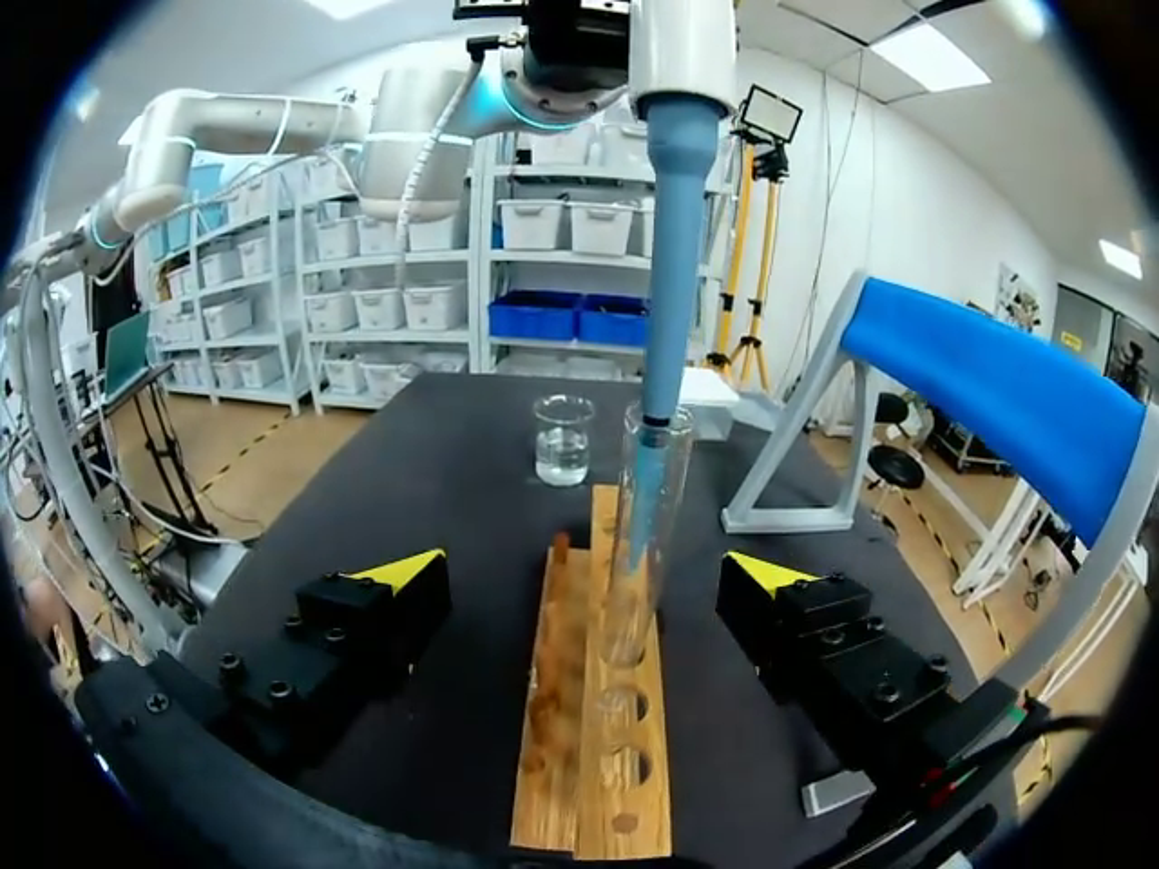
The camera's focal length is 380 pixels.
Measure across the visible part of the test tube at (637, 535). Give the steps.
True size ≈ 1.8 cm
Edges: (617, 533), (671, 540)
Apparent size = sqrt((671 - 617)^2 + (540 - 533)^2) = 54 px
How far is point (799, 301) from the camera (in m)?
2.133
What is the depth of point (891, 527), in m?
1.424
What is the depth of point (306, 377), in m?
2.149
